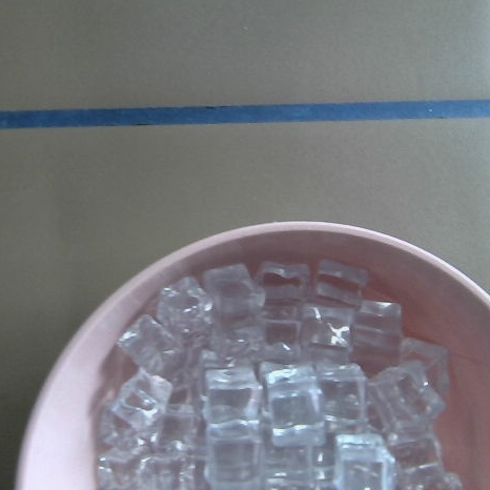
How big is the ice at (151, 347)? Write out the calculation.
True size: about 2.9 cm
Edges: (130, 326), (175, 371)
Apparent size = sqrt((175 - 130)^2 + (371 - 326)^2) = 64 px
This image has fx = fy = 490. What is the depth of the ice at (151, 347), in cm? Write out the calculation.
Distance = focal length * true size / apparent size = 490 * 2.9 / 64 = 22.2 cm
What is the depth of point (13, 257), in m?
0.276
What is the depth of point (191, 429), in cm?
22.2
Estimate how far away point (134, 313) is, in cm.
21.6
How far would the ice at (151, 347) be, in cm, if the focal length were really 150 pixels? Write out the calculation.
Distance = focal length * true size / apparent size = 150 * 2.9 / 64 = 6.8 cm
